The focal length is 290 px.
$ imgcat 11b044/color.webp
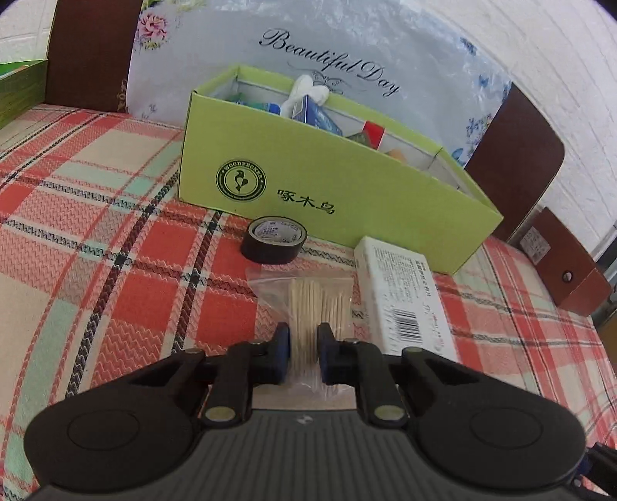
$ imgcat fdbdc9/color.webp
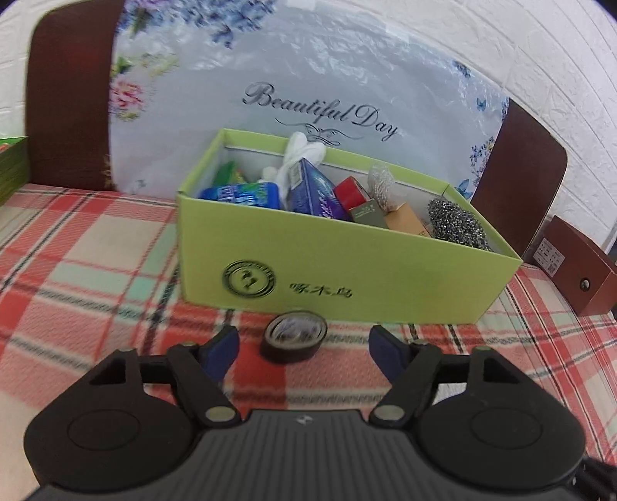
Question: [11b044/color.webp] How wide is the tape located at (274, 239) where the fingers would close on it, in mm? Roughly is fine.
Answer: About 40 mm

